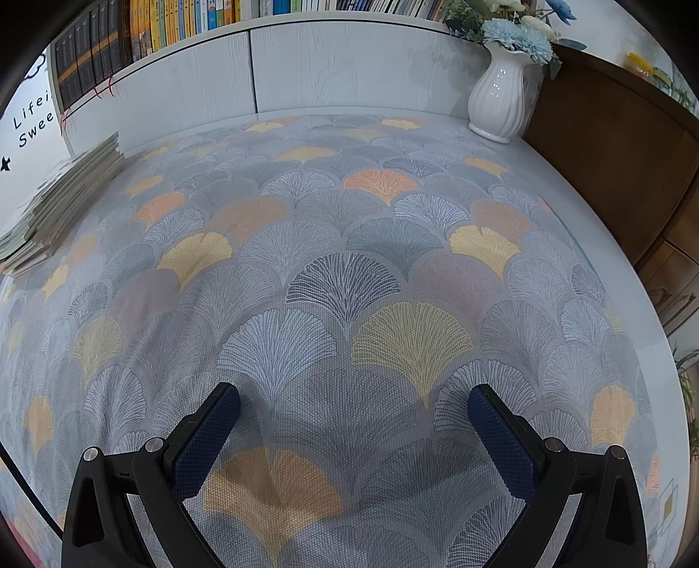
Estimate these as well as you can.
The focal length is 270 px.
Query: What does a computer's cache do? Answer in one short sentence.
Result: It keeps recently or often used data close at hand so it can be fetched faster.
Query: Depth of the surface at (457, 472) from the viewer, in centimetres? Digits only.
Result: 10.6
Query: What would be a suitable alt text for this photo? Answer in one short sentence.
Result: A gripper's two dark fingers reach over a surface covered in a colourful fan-patterned cloth, with books and a vase of flowers behind.
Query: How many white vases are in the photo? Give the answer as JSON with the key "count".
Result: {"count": 1}
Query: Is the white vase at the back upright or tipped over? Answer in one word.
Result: Upright
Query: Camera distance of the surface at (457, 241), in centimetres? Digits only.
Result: 19.7
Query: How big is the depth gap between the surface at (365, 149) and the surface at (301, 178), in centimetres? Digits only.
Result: 4.1
